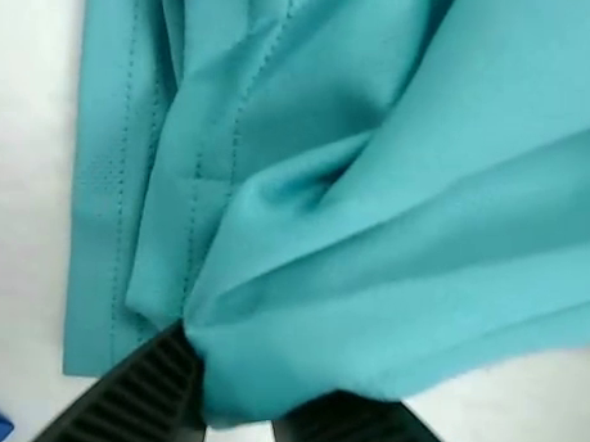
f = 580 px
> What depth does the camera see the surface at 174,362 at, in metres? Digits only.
0.107
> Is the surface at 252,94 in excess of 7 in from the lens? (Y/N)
N
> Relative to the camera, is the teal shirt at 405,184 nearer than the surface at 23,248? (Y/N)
Y
